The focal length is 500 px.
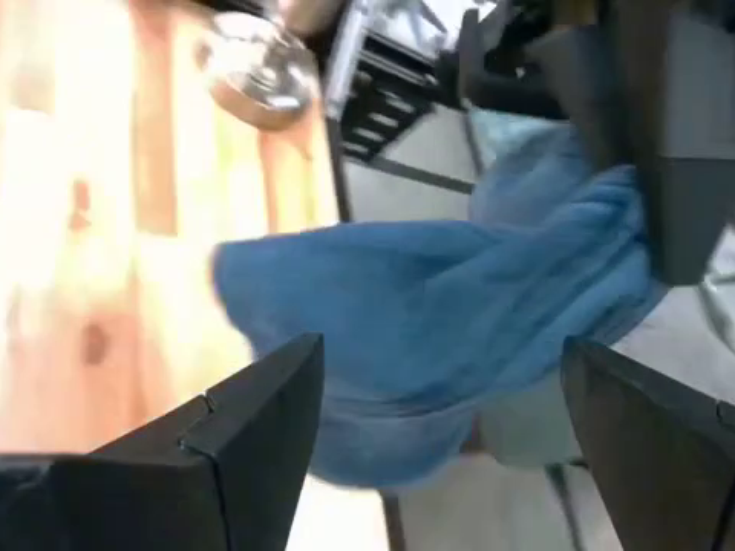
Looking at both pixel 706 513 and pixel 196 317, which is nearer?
pixel 706 513

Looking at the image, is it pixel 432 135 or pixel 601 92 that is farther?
pixel 432 135

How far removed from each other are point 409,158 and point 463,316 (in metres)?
2.152

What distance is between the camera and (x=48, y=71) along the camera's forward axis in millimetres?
455

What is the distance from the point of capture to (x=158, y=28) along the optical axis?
1.785ft

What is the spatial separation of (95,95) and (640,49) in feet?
1.617

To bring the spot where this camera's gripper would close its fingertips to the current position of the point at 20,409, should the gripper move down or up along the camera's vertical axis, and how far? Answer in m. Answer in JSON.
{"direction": "down", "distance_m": 0.073}

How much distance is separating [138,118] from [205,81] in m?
0.097

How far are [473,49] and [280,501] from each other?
18.2 cm

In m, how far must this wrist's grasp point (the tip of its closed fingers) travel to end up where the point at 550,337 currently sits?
0.038

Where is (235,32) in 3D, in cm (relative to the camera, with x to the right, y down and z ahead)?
(-14.6, -26.9, 55.9)

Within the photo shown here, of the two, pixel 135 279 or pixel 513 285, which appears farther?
pixel 135 279

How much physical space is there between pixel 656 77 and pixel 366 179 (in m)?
1.934

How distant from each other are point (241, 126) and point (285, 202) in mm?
98

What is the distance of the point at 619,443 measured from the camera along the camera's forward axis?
0.265 ft

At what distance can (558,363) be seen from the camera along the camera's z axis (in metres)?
0.129

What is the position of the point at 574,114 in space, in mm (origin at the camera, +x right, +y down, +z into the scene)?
(60, -47, 140)

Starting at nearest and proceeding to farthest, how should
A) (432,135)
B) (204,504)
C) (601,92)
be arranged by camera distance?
(204,504) → (601,92) → (432,135)

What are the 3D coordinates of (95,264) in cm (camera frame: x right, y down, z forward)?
(-22.2, -0.9, 42.0)

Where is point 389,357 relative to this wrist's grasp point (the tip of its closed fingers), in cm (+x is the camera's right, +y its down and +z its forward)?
(-1.1, 0.2, 2.6)

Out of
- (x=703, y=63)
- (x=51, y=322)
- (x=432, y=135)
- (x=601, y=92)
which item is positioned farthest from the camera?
(x=432, y=135)

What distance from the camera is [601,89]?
0.132 m

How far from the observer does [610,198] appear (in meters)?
0.127

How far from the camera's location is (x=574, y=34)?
0.442ft

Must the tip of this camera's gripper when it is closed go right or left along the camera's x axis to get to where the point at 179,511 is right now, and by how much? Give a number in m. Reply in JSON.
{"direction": "left", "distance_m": 0.036}

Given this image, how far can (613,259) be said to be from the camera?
0.420 feet

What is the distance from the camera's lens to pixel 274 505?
7.7 centimetres
